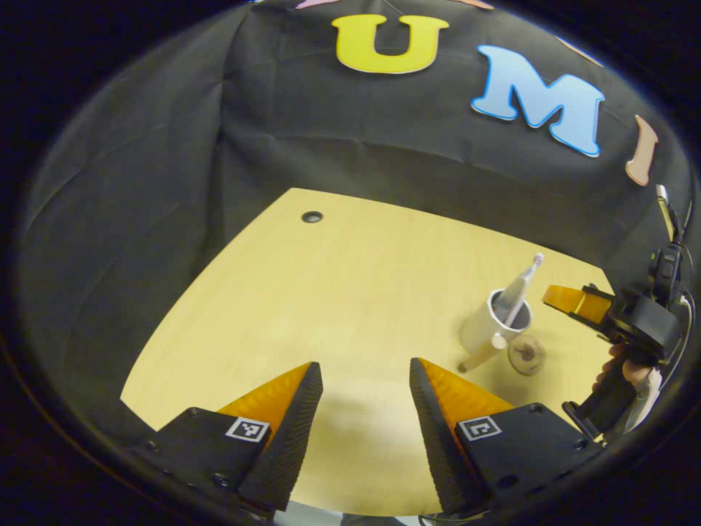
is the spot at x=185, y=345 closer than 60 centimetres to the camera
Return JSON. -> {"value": true}
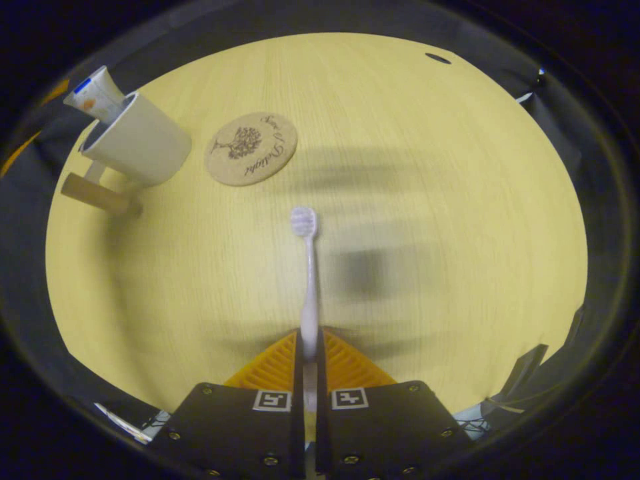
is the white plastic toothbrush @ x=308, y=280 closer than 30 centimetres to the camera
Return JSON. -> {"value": true}
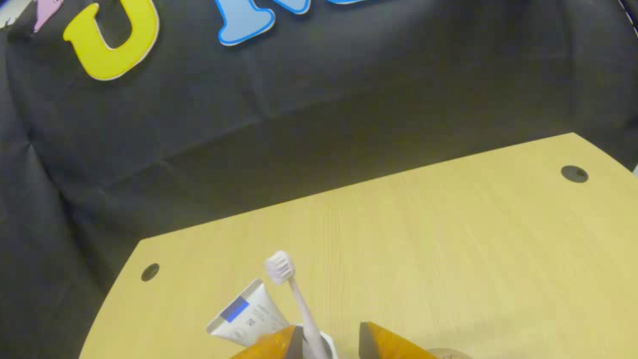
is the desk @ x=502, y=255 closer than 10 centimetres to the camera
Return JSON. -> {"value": false}
